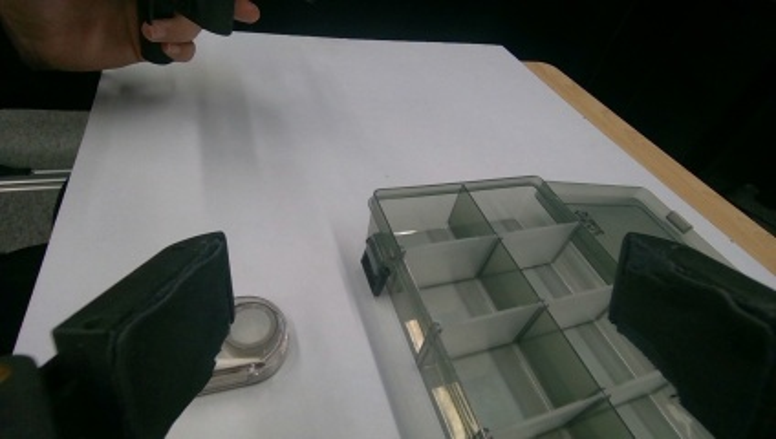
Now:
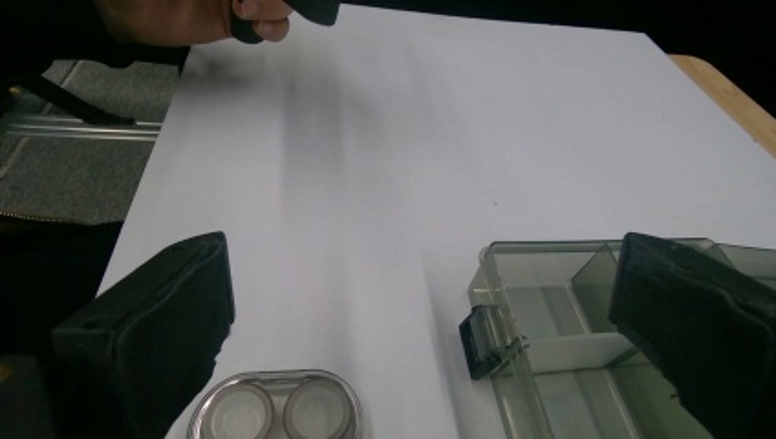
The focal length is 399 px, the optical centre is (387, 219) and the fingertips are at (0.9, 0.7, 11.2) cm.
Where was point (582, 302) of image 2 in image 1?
[456, 234]
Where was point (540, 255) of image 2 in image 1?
[417, 199]
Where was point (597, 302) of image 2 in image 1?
[466, 232]
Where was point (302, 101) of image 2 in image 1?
[215, 112]
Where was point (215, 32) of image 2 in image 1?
[126, 57]
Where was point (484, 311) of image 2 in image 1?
[373, 240]
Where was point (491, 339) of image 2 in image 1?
[381, 256]
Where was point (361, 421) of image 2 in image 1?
[288, 334]
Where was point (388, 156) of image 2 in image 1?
[294, 148]
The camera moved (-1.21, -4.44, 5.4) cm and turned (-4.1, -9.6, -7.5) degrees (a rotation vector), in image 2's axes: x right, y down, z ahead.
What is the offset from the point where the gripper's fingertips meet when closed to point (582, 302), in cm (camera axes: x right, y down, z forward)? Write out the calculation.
Match in image 1: (456, 234)
Lens distortion: small
Without the rotation = (456, 234) rotated by (4.1, 9.6, 7.5) degrees = (527, 219)
Disparity in y = 219 - 302 = -83 px
Pixels from centre = 219 - 219 = 0 px
Depth = (focal length · move down - pixels from centre · move ahead) / disparity = (399 · (-4.44) - 0 · 5.4) / (-83) = (-1771.56 - 0) / (-83) = -1771.56 / (-83) = 21.3 cm
Right of the camera = (x - centre x) · depth / focal length = (582 - 387) · 21.3 / 399 = 10.4 cm
Down from the camera = (y - centre y) · depth / focal length = (302 - 219) · 21.3 / 399 = 4.4 cm
Offset = (right, down, depth) - fingertips = (10.4, 4.4, 21.3) - (0.9, 0.7, 11.2) = (9.5, 3.7, 10.1) cm
If I closed now, would that point be between the fingertips? no
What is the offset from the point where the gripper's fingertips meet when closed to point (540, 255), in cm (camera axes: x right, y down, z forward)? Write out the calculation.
Match in image 1: (417, 199)
Lens distortion: small
Without the rotation = (417, 199) rotated by (4.1, 9.6, 7.5) degrees = (490, 178)
Disparity in y = 178 - 255 = -77 px
Pixels from centre = 178 - 219 = -41 px
Depth = (focal length · move down - pixels from centre · move ahead) / disparity = (399 · (-4.44) - (-41) · 5.4) / (-77) = (-1771.56 - (-221.4)) / (-77) = -1550.16 / (-77) = 20.1 cm
Right of the camera = (x - centre x) · depth / focal length = (540 - 387) · 20.1 / 399 = 7.7 cm
Down from the camera = (y - centre y) · depth / focal length = (255 - 219) · 20.1 / 399 = 1.8 cm
Offset = (right, down, depth) - fingertips = (7.7, 1.8, 20.1) - (0.9, 0.7, 11.2) = (6.8, 1.1, 8.9) cm
If I closed now, would that point be between the fingertips? no
